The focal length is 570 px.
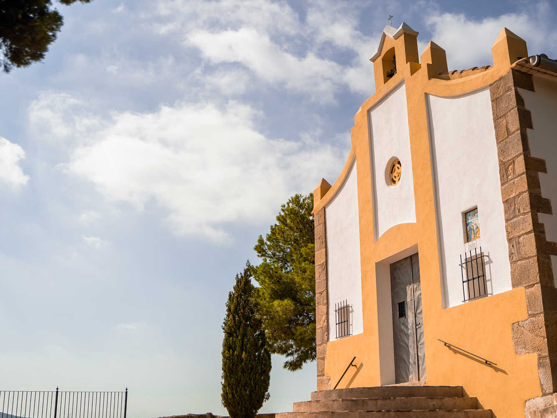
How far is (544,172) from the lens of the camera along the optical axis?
26.6ft

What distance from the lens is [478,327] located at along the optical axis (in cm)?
827

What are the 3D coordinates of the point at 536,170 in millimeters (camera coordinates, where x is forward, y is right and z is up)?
(8051, 3592, 532)

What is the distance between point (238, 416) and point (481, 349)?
894 cm

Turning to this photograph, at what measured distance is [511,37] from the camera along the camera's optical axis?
28.4 ft

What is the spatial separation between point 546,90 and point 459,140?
144 cm

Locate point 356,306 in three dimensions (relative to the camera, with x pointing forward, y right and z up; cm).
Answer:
(1132, 155, -193)

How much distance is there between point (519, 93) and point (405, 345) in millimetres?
4643

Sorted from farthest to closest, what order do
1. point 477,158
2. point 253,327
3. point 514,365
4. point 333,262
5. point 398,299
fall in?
point 253,327 → point 333,262 → point 398,299 → point 477,158 → point 514,365

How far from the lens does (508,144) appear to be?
328 inches

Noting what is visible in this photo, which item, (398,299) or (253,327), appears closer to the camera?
(398,299)

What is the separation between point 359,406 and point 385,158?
16.2 feet

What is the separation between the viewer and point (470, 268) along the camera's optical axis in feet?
28.6

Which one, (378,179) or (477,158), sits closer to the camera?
(477,158)

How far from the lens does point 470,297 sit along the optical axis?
860cm

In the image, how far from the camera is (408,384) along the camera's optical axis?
984 centimetres

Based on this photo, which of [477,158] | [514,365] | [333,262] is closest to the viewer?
[514,365]

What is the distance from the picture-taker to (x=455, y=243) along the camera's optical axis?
9.08 m

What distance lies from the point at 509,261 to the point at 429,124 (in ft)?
10.1

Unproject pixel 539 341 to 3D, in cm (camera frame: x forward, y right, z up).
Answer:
(728, 329, -167)

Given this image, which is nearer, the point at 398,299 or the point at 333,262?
the point at 398,299

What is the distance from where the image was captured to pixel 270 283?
19.0 meters

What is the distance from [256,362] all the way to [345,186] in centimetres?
612
